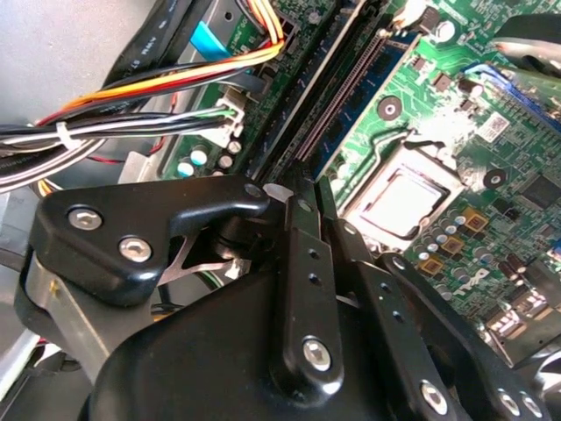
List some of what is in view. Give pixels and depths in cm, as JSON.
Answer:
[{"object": "blue-green ram stick", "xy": [366, 83], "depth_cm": 15.2}]

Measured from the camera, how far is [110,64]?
0.171 meters

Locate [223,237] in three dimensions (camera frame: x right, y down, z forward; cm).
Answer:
(-1.8, 1.0, 11.2)

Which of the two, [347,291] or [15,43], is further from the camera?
[15,43]

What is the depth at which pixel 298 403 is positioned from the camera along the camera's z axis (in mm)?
63

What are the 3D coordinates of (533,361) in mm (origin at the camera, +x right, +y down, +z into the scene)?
(138, 84, 187)

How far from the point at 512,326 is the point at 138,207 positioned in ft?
0.855

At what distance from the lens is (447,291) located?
0.734 ft

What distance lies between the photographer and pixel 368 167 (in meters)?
0.182

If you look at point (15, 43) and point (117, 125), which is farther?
point (15, 43)

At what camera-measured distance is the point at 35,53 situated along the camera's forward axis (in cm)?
16.7

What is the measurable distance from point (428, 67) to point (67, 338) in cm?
16.8

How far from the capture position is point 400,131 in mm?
172

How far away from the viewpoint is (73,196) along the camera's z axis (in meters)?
0.079

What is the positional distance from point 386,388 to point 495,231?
17.2 cm

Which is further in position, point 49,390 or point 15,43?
point 49,390

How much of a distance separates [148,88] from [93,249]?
6.2cm

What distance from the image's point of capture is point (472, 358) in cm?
8.9
